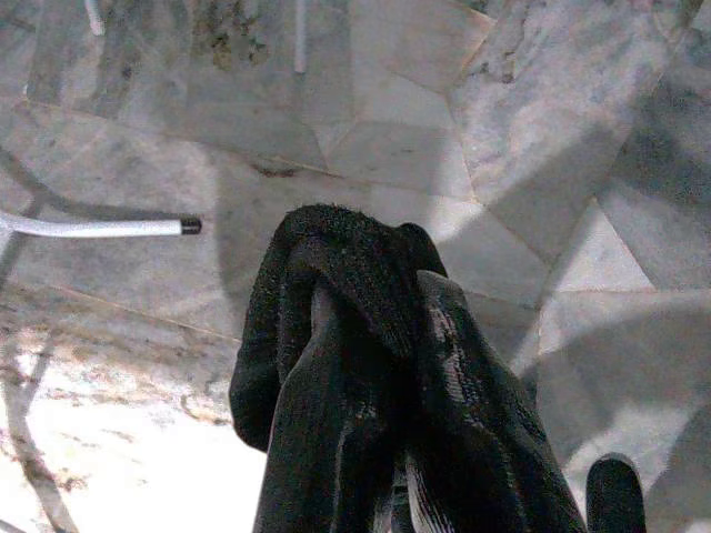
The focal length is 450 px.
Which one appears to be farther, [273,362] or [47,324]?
[47,324]

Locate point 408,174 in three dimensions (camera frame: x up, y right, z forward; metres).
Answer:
(0.148, 0.082, 0.743)

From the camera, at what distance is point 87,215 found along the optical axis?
72.6 cm

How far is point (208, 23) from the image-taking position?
83.3 cm

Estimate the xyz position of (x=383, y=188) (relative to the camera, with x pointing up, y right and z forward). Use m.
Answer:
(0.125, 0.041, 0.737)

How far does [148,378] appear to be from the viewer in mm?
655

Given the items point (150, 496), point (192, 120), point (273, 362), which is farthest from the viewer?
point (192, 120)

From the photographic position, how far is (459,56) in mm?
807

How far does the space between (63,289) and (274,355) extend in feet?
2.408

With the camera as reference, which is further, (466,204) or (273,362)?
(466,204)

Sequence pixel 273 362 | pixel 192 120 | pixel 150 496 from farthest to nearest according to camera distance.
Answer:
pixel 192 120
pixel 150 496
pixel 273 362

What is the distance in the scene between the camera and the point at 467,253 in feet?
2.309

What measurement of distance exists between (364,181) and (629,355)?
0.481 meters

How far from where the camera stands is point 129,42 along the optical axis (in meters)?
0.825

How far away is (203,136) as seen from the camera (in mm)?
768

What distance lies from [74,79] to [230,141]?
323 mm

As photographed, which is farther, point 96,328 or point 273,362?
point 96,328

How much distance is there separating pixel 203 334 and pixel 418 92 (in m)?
0.541

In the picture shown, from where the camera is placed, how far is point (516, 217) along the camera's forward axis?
2.357ft

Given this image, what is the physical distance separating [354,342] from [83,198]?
0.820m

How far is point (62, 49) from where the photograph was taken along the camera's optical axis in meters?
0.826

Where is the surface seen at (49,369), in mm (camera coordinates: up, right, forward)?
(-156, -460, 664)

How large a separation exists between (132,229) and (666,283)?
81.2 cm
